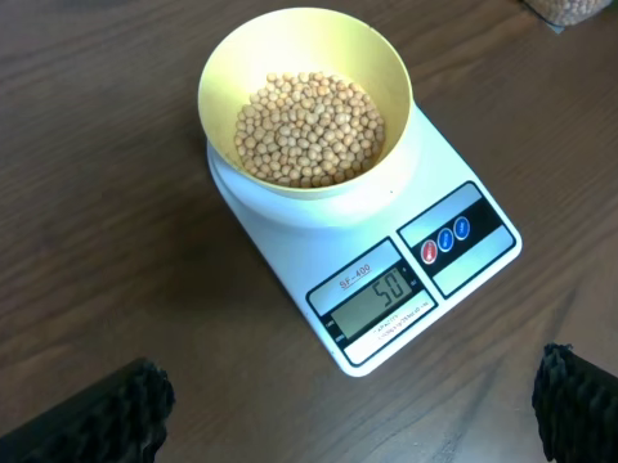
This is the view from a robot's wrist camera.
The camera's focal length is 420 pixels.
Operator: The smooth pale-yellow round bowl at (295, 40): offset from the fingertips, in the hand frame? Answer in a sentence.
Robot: The gripper-frame move from the fingertips to the smooth pale-yellow round bowl is 3.6cm to the left, 6.5cm up and 22.0cm forward.
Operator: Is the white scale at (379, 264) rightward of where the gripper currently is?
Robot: yes
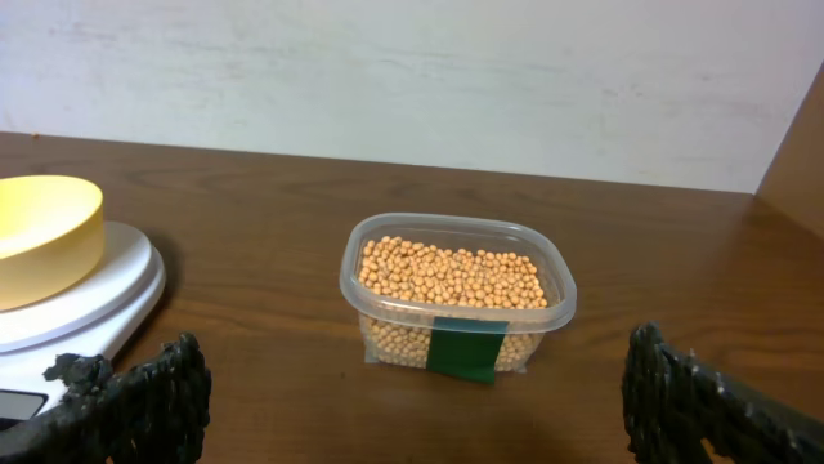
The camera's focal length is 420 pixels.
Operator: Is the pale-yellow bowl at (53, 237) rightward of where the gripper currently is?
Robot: no
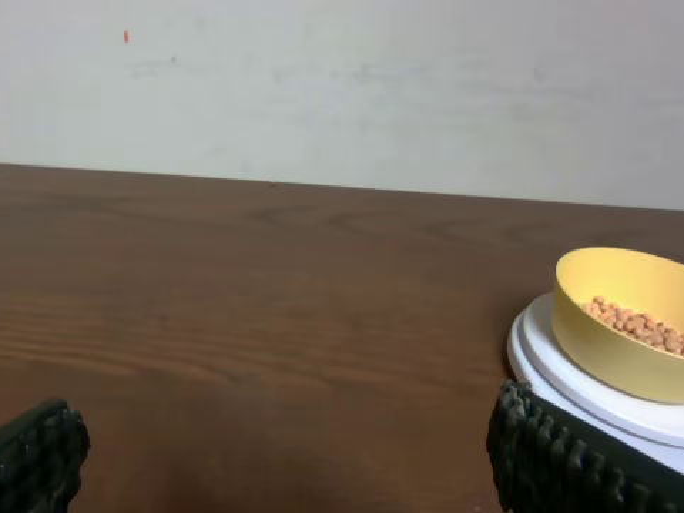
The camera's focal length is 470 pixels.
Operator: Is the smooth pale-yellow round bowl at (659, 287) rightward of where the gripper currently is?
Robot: yes
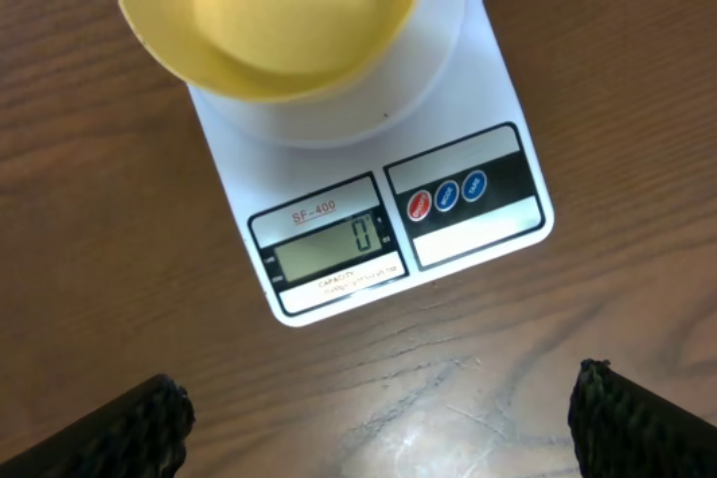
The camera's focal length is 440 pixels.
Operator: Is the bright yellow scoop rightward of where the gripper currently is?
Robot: no
